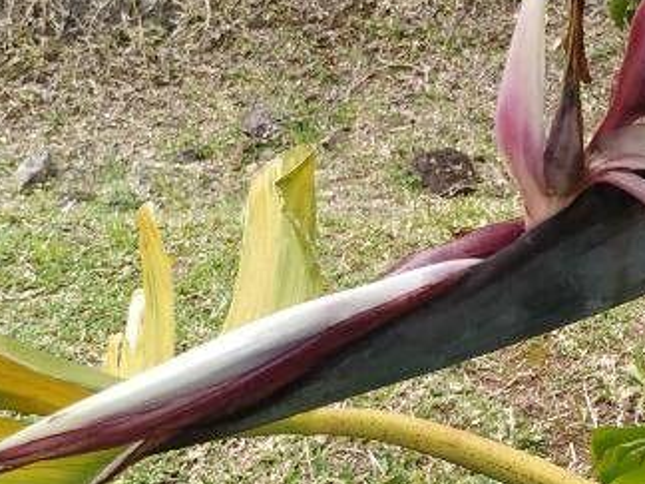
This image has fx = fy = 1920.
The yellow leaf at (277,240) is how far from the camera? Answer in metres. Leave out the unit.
0.939
